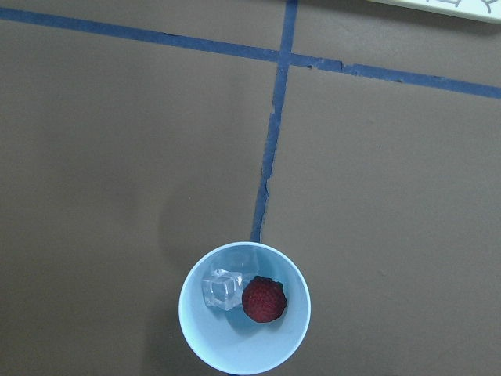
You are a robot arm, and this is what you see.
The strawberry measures thirty-one millimetres across.
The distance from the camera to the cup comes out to two hundred forty-one millimetres.
